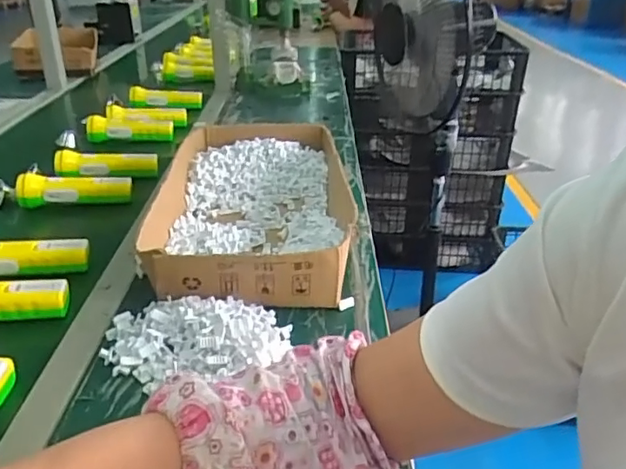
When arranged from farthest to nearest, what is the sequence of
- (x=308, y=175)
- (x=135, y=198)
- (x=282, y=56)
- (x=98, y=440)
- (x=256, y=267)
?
(x=282, y=56) > (x=135, y=198) > (x=308, y=175) > (x=256, y=267) > (x=98, y=440)

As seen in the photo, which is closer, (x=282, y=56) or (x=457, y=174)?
(x=282, y=56)

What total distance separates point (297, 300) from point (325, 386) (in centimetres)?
23.0

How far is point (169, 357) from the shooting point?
54.2cm

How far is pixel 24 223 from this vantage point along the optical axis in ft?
2.915

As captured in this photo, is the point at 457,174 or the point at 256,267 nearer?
the point at 256,267

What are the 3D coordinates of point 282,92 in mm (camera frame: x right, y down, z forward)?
(-78, -359, 1421)

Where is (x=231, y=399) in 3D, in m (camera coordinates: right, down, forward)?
(-0.052, 0.106, 0.360)

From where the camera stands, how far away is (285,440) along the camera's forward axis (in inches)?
14.25

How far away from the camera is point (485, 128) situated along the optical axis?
182.9 cm

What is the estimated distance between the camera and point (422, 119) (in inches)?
50.04

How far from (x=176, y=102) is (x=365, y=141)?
76.4 cm

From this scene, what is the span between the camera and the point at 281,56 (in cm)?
143.6

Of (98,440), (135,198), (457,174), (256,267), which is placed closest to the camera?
(98,440)

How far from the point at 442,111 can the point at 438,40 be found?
0.175 metres

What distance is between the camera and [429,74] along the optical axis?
3.572ft

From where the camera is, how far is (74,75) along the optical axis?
1597 millimetres

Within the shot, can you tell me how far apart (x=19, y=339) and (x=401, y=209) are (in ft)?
4.960

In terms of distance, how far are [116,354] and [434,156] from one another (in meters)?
0.999

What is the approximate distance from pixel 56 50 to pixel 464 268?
58.25 inches

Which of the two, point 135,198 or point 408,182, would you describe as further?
point 408,182

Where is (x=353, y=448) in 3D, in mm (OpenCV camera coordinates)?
(28, 147, 388)

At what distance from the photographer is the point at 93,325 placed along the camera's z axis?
0.598 metres
